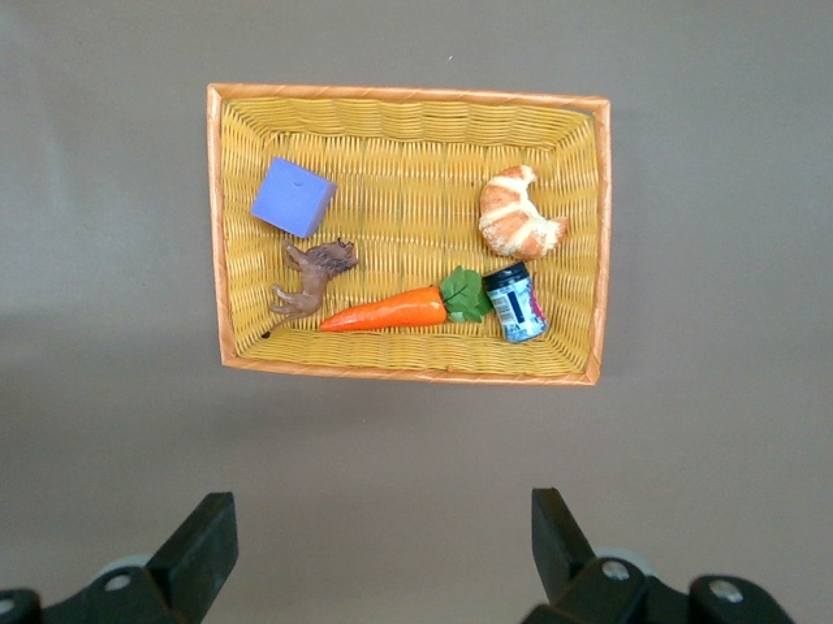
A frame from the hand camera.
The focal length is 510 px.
Question: what move, relative to the hand itself, reaches the purple cube
Tell me briefly.
Answer: The fingertips need to go 11.1 cm to the left, 13.5 cm up and 35.4 cm forward.

